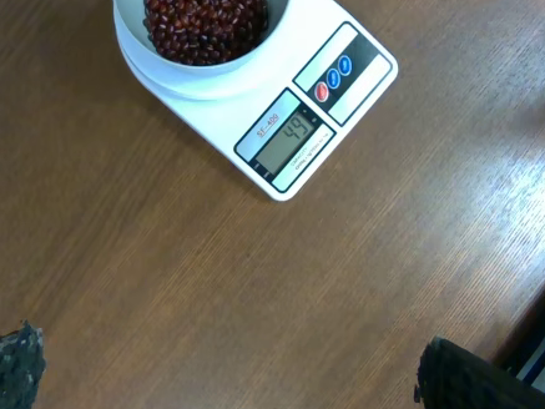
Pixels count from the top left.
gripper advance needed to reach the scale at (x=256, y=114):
257 millimeters
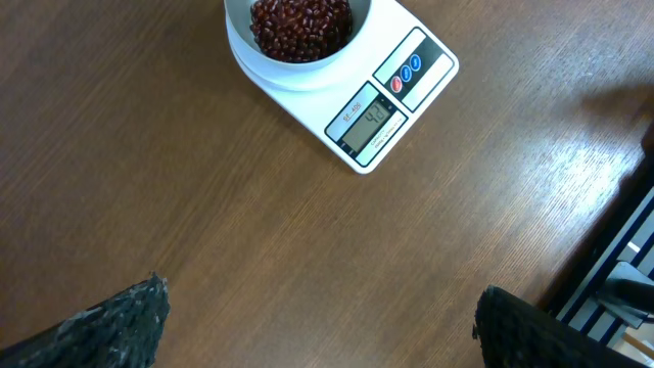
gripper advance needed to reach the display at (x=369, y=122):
251 millimeters
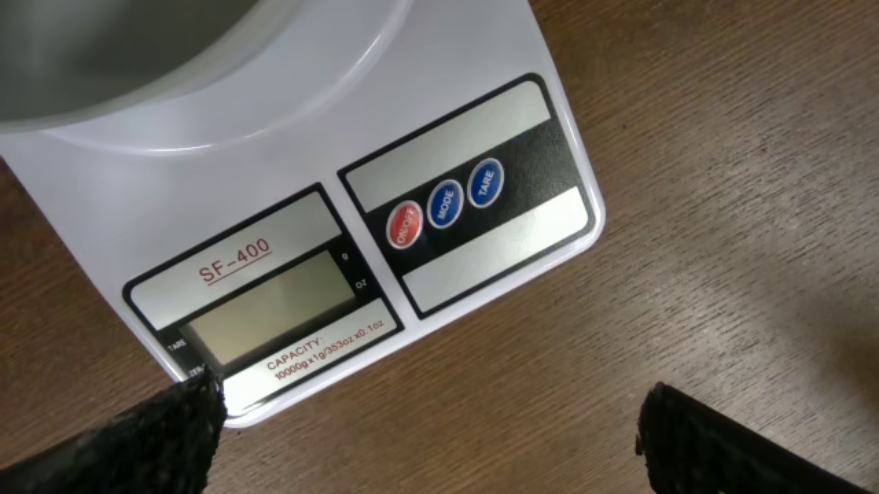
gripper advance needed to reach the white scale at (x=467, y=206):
63 millimeters
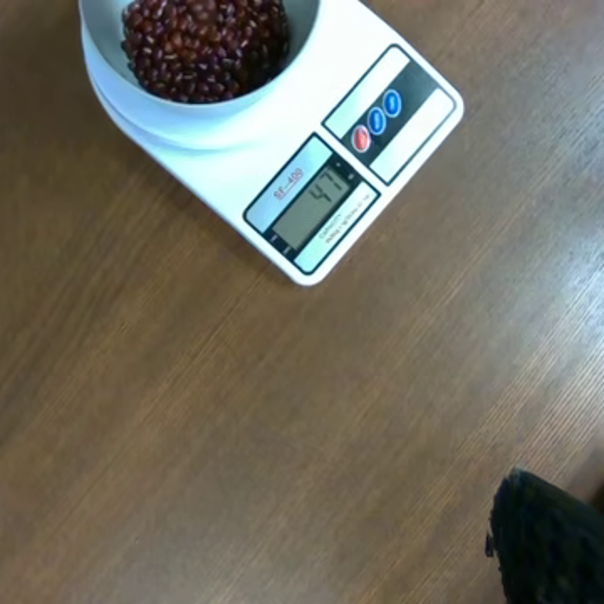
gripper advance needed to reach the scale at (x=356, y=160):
263 millimeters
